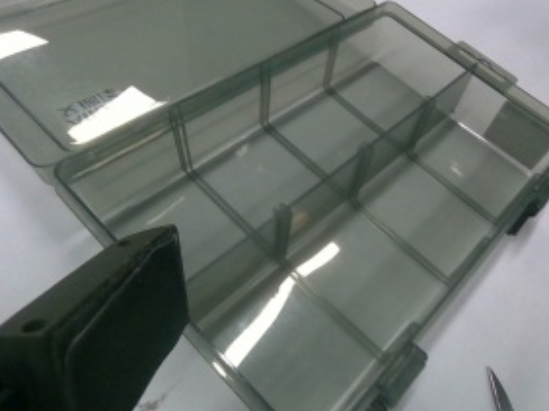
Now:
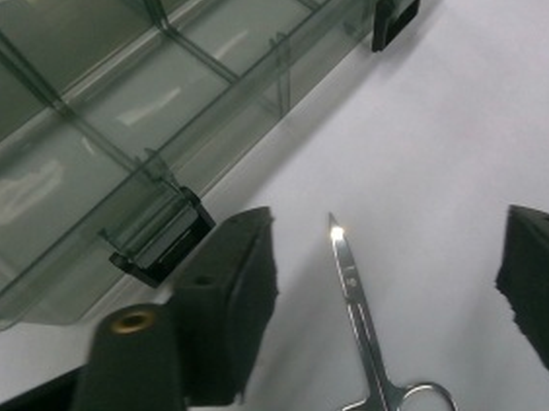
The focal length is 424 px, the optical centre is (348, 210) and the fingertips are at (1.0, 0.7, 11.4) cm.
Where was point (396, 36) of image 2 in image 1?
[523, 224]
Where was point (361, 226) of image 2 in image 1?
[512, 379]
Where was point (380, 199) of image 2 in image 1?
[524, 358]
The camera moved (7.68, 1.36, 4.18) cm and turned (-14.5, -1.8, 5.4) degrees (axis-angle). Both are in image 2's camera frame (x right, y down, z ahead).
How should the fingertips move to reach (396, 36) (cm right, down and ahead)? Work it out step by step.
In image 1: (523, 224)
Lens distortion: small
Without the rotation = (523, 224) rotated by (14.5, 1.8, -5.4) degrees = (540, 97)
Disparity in x = 540 - 396 = 144 px
Pixels from centre = 540 - 348 = 192 px
Depth = (focal length * move right - pixels from centre * move ahead) / disparity = (424 * 7.68 - 192 * 4.18) / 144 = (3256.32 - 802.56) / 144 = 2453.76 / 144 = 17.0 cm
Right of the camera = (x - centre x) * depth / focal length = (396 - 348) * 17.0 / 424 = 1.9 cm
Down from the camera = (y - centre y) * depth / focal length = (36 - 210) * 17.0 / 424 = -7.0 cm
Offset = (right, down, depth) - fingertips = (1.9, -7.0, 17.0) - (1.0, 0.7, 11.4) = (0.9, -7.7, 5.6) cm
Would the fingertips close on that exact spot? no
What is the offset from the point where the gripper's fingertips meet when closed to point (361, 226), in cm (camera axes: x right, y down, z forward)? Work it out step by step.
In image 1: (512, 379)
Lens distortion: small
Without the rotation = (512, 379) rotated by (14.5, 1.8, -5.4) degrees = (527, 250)
Disparity in x = 527 - 361 = 166 px
Pixels from centre = 527 - 348 = 179 px
Depth = (focal length * move right - pixels from centre * move ahead) / disparity = (424 * 7.68 - 179 * 4.18) / 166 = (3256.32 - 748.22) / 166 = 2508.1 / 166 = 15.1 cm
Right of the camera = (x - centre x) * depth / focal length = (361 - 348) * 15.1 / 424 = 0.5 cm
Down from the camera = (y - centre y) * depth / focal length = (226 - 210) * 15.1 / 424 = 0.6 cm
Offset = (right, down, depth) - fingertips = (0.5, 0.6, 15.1) - (1.0, 0.7, 11.4) = (-0.5, -0.1, 3.7) cm
Would the fingertips close on that exact spot? no
